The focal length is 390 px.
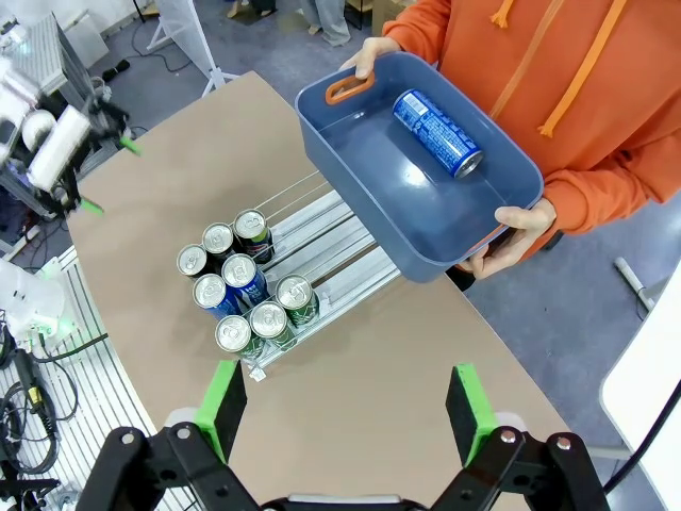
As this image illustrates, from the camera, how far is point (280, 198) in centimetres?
74.6

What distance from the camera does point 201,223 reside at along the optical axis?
734 mm

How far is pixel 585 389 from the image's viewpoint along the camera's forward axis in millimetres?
1437

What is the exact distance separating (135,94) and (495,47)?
2365mm

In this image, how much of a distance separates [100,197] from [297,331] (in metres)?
0.571

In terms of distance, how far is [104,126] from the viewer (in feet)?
1.235

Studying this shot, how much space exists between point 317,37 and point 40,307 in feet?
7.187

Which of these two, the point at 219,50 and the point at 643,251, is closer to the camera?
the point at 643,251

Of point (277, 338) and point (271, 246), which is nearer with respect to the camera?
point (277, 338)

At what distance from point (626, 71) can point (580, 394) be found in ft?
5.196

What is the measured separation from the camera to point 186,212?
0.743 metres

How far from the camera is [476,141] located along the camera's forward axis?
472 millimetres

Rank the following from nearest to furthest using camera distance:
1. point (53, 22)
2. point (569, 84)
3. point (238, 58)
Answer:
point (569, 84) → point (53, 22) → point (238, 58)

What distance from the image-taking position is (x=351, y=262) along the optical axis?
69.4 centimetres

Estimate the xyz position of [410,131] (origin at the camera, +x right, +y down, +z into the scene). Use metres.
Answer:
(0.104, -0.197, 0.540)

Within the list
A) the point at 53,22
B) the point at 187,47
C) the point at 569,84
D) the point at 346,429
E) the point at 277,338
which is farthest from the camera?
the point at 187,47

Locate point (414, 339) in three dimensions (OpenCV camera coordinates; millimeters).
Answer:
(128, 129, 644)

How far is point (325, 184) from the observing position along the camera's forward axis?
75.6 cm

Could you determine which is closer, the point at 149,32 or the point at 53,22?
the point at 53,22

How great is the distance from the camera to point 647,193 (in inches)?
17.06

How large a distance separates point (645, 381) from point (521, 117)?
0.611 metres

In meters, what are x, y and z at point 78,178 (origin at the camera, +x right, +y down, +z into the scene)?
(-1.409, -0.461, 1.684)

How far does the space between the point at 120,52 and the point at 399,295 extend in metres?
2.879
